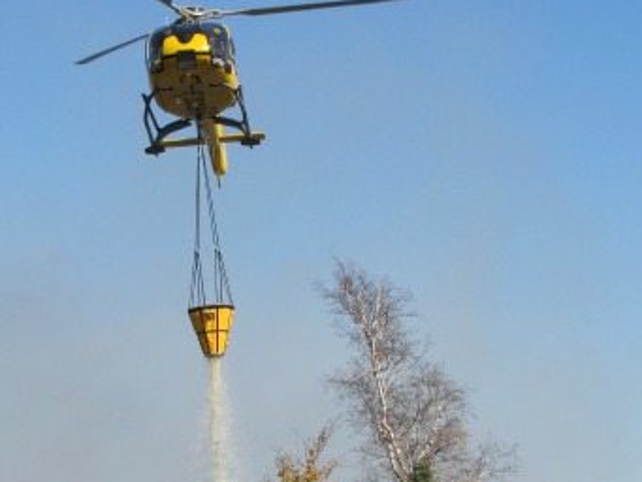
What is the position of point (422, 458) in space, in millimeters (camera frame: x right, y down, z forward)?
(2596, 5556, 31522)

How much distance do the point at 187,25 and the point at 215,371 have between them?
6931 mm

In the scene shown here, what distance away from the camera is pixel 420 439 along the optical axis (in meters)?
33.9

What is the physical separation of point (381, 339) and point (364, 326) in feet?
1.98

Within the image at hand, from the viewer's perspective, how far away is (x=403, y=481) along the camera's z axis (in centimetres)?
3297

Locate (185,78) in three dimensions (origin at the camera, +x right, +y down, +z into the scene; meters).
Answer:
(-2.50, -3.00, 22.84)

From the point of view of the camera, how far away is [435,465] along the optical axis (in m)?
34.2

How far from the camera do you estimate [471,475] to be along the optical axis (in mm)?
34048

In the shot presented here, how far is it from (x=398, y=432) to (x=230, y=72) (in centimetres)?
1427

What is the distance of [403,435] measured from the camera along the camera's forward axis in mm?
34068

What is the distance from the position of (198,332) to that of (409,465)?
43.5 feet

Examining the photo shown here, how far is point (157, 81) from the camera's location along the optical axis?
22957mm

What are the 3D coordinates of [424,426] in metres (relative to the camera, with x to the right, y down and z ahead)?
(2.84, 5.09, 33.91)

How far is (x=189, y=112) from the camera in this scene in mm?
23845

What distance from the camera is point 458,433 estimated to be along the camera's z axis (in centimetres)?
3368

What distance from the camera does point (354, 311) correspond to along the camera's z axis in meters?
34.9
